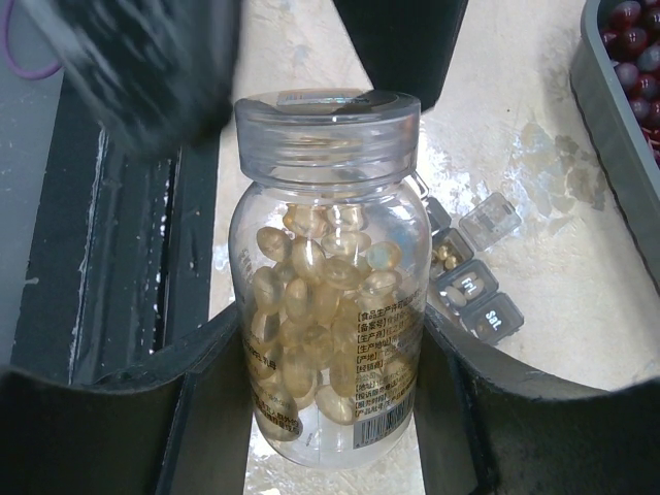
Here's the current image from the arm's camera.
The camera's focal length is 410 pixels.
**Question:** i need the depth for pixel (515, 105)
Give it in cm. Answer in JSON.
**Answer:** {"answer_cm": 34.2}

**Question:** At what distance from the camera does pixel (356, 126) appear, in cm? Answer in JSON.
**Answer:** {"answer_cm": 7.3}

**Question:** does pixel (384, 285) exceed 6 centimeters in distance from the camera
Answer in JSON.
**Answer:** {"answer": true}

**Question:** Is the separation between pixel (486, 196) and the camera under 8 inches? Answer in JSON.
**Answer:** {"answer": false}

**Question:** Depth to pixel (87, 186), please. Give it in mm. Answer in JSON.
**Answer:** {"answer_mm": 342}

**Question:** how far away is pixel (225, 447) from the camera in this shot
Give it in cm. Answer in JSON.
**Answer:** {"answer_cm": 9.7}

